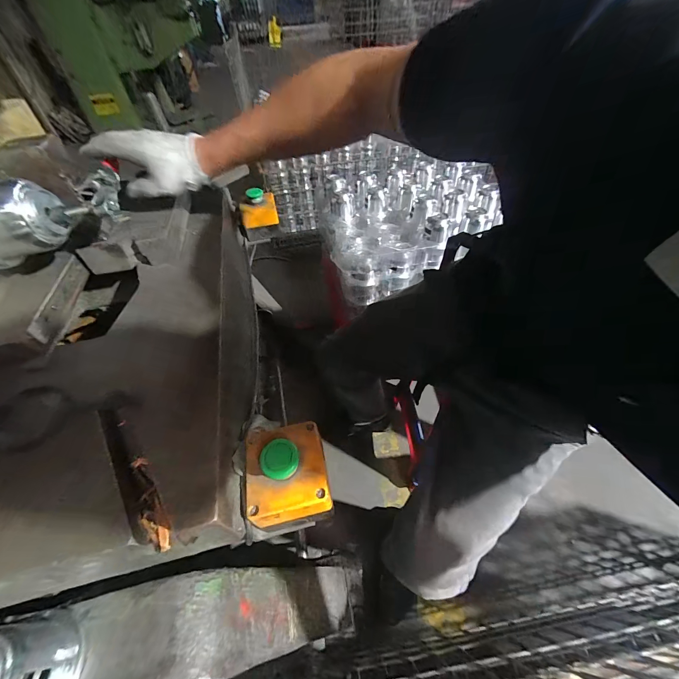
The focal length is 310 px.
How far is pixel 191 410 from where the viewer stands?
0.971ft

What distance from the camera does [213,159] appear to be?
0.39 metres

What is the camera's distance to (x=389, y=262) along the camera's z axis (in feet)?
2.74

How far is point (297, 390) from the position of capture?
1109 mm

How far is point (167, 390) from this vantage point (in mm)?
296

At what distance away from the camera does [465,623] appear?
2.409 feet

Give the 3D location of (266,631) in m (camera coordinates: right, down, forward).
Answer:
(-0.093, 0.373, 0.393)

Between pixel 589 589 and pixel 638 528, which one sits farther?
pixel 638 528

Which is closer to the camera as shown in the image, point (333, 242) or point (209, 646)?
point (209, 646)

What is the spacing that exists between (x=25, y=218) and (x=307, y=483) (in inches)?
14.93

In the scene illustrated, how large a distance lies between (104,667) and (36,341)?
33.6 centimetres

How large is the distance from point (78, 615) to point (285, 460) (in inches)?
11.83

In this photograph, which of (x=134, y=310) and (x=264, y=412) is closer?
(x=134, y=310)

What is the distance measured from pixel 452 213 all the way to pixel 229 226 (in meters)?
0.61

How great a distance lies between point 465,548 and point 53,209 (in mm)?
652

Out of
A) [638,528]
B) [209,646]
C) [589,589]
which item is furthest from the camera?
[638,528]

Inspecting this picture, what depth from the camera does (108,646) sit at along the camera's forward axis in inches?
12.35

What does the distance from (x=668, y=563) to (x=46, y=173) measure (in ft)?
4.76

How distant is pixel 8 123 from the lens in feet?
4.71

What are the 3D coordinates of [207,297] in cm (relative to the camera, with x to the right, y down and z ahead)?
(-16.5, -5.4, 38.7)

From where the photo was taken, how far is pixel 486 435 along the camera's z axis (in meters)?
0.48

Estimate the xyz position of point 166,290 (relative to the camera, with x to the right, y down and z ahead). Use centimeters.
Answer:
(-22.8, -6.6, 40.6)

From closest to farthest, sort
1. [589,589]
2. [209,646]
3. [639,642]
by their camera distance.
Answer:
1. [209,646]
2. [639,642]
3. [589,589]
